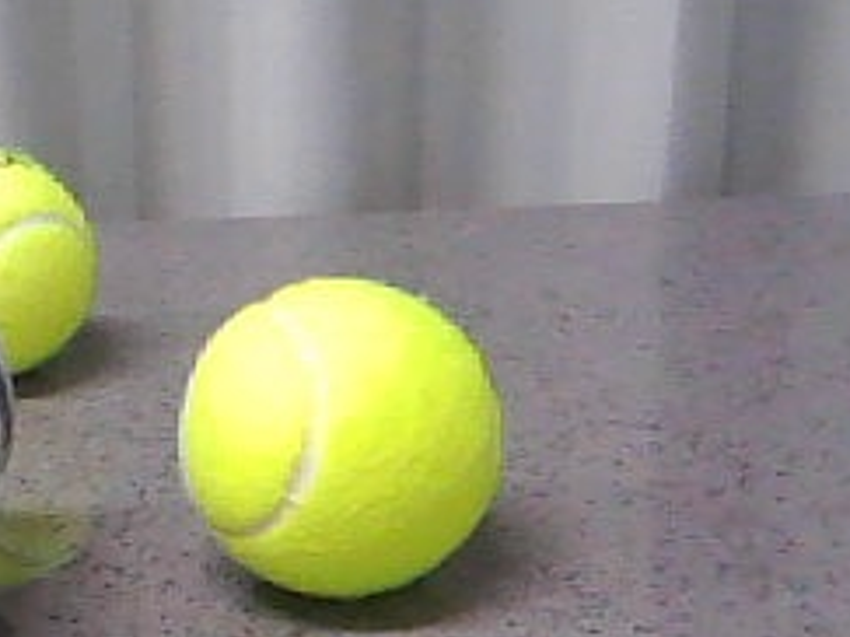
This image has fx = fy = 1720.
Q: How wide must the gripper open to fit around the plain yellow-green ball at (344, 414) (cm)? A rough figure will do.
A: 7 cm
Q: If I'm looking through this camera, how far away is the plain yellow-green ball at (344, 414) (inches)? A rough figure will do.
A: 13 in
